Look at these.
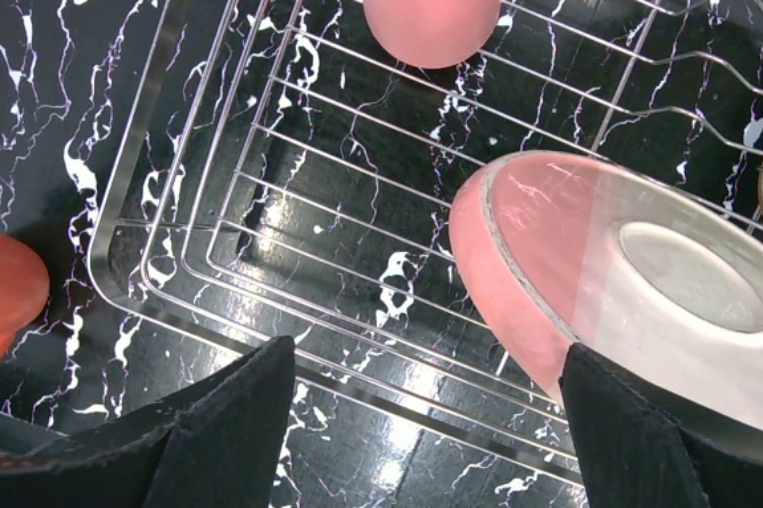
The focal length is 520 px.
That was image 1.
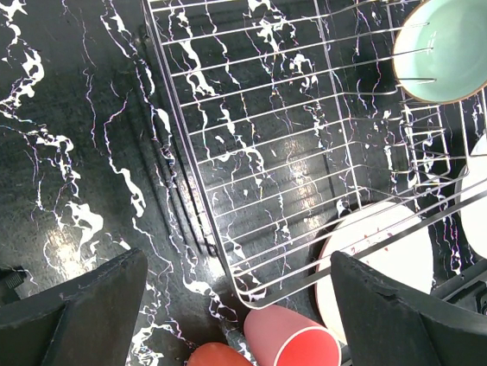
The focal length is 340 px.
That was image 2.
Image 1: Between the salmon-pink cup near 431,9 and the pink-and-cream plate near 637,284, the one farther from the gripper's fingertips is the salmon-pink cup.
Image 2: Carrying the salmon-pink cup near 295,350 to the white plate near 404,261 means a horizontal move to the right in the frame.
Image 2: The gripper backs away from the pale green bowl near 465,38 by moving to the left.
